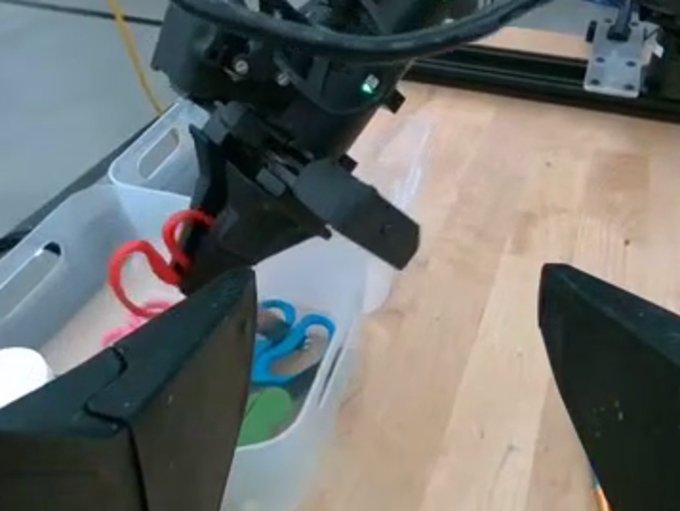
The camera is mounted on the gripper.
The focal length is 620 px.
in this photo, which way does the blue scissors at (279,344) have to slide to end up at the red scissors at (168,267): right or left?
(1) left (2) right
1
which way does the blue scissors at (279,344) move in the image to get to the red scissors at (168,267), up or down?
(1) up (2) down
1
